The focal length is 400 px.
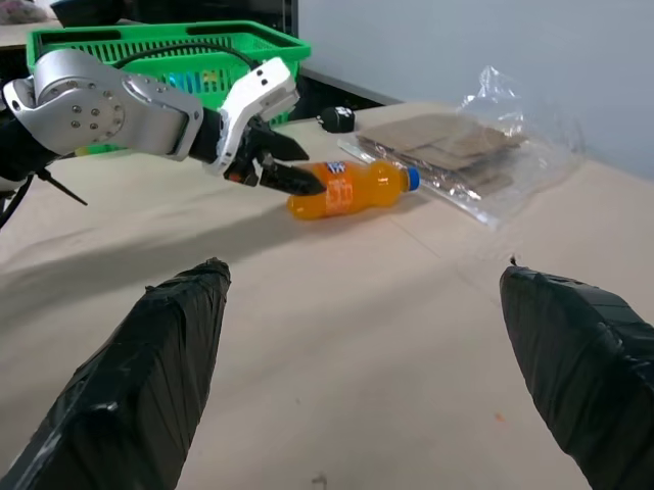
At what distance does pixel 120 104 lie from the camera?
0.304 m

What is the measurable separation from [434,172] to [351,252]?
6.87 inches

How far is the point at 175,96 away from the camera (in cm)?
33.8

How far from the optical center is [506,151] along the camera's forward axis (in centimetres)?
53.0

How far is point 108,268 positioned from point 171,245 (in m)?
0.060

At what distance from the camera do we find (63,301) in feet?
1.112

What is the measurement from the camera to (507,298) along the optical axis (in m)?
0.098

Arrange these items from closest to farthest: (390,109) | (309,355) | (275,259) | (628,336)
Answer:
(628,336), (309,355), (275,259), (390,109)

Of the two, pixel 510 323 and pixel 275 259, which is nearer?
pixel 510 323

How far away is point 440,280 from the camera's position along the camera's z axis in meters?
0.362

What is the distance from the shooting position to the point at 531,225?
434 mm

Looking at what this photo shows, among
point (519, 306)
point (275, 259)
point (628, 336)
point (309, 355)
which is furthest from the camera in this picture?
point (275, 259)

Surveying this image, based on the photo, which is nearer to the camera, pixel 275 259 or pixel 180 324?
pixel 180 324

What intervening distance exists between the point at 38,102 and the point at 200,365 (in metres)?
0.298

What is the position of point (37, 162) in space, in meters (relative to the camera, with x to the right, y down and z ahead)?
(-0.222, -0.066, 0.306)

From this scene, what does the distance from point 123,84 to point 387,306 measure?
0.903 feet

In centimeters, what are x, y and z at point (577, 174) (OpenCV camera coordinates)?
(33.8, -9.8, 52.9)

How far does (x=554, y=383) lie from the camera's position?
7.6 centimetres

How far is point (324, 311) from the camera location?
1.080 feet

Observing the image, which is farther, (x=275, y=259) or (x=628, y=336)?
(x=275, y=259)

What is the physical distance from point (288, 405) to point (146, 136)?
244 mm

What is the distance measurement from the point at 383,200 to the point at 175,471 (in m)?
0.407

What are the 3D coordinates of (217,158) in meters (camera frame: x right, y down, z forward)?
(-0.100, -0.083, 0.374)
